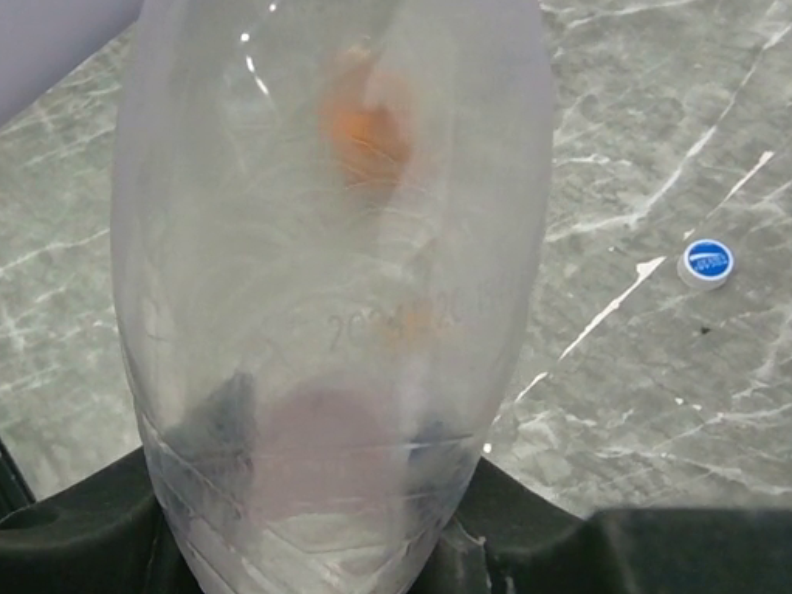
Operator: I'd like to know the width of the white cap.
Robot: about 3 cm
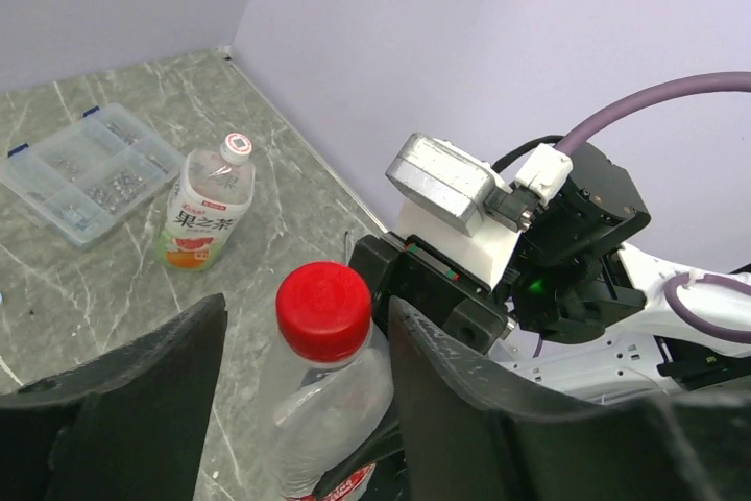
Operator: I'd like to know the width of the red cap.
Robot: about 3 cm
